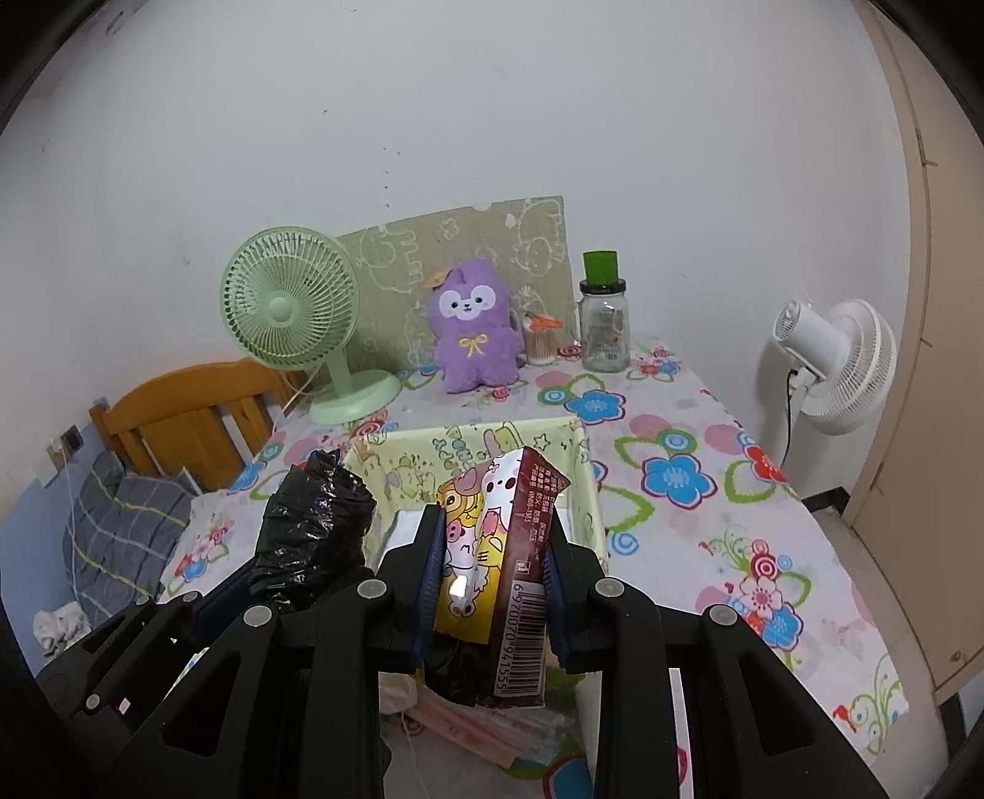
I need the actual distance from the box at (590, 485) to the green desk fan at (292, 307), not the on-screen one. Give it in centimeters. 44.2
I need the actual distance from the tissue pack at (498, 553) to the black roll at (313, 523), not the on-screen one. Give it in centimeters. 6.8
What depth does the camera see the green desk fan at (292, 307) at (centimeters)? 45.0
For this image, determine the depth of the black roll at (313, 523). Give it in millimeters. 118
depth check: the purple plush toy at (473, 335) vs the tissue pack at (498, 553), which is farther purple plush toy
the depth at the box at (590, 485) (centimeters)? 23.6
